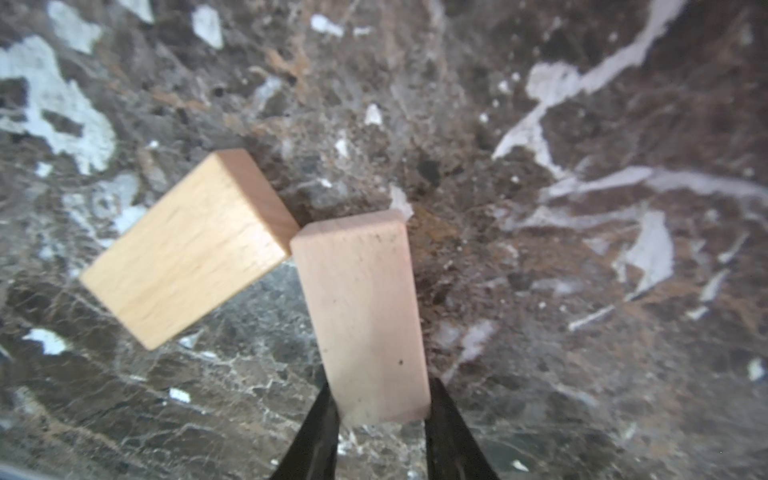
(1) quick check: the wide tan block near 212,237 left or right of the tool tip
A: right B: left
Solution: B: left
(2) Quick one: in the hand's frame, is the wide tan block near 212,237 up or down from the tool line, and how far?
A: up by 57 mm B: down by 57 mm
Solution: A: up by 57 mm
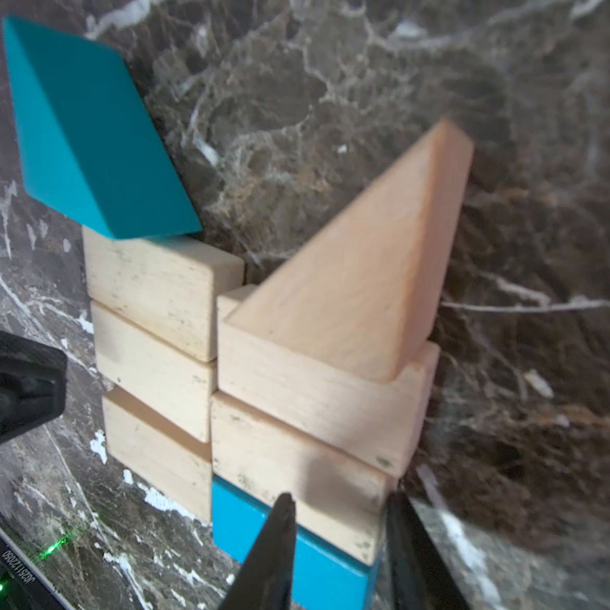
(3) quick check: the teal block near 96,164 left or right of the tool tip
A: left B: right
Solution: A: left
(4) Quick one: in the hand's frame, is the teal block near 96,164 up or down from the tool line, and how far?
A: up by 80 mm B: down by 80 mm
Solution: A: up by 80 mm
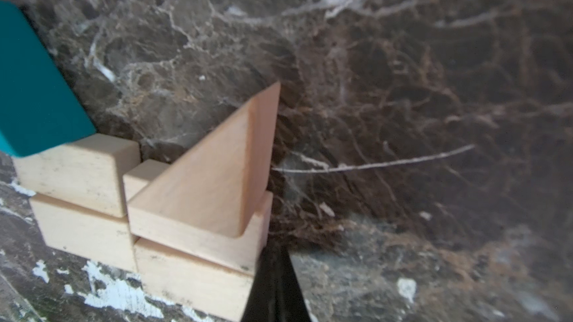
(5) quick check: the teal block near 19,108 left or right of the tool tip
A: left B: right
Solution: A: left
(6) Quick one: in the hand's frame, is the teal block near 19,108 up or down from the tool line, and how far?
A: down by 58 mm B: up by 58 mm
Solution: B: up by 58 mm
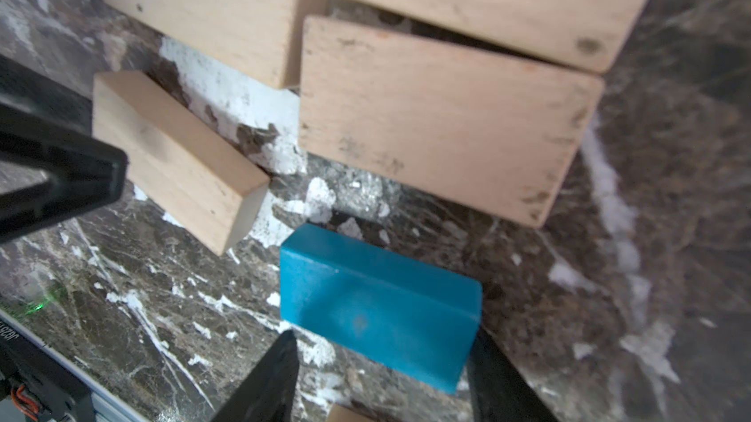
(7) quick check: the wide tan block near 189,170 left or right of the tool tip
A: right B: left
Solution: B: left
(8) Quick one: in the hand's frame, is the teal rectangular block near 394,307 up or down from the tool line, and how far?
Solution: Up by 20 mm
